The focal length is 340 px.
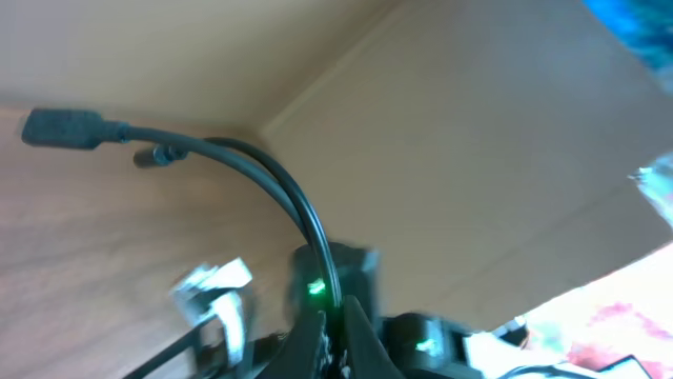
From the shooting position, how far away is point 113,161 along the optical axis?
0.515m

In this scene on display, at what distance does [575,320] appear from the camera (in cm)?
206.6

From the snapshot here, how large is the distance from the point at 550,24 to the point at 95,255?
91.7 cm

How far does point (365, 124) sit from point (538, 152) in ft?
1.316

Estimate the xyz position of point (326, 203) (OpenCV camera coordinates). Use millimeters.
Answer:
(-29, 35, 930)

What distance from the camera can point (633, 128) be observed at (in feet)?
2.263

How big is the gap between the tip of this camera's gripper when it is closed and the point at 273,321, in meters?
0.533

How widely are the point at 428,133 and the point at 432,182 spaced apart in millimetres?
119

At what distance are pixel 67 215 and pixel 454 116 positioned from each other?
2.439 feet

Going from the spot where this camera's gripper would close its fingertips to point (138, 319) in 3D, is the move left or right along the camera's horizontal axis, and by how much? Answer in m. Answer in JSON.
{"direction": "left", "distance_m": 0.239}

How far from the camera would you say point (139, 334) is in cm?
39.7

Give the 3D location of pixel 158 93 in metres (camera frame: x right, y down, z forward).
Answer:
(-0.324, -0.176, 0.612)

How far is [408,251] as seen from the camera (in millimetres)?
861

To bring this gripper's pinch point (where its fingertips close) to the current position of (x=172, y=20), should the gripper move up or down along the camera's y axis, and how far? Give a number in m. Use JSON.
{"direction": "up", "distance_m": 0.286}

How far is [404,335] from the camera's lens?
28.0 centimetres

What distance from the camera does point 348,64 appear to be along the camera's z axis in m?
0.867

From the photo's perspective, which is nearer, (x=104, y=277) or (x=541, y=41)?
(x=104, y=277)

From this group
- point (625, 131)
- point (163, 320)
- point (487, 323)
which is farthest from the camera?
point (487, 323)

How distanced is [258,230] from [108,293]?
323 mm

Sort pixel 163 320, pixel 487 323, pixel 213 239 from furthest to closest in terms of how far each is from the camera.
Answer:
pixel 487 323, pixel 213 239, pixel 163 320

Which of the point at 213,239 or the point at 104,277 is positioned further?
the point at 213,239

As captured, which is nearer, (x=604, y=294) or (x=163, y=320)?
(x=163, y=320)

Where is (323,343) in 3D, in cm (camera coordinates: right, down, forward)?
(-0.3, 3.3, 7.2)

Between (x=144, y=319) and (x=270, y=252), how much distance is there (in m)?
0.296

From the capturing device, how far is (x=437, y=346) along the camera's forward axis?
266 mm

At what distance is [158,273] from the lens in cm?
46.5

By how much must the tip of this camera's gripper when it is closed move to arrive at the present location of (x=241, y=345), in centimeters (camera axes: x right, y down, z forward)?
(-7.4, 8.8, 17.2)
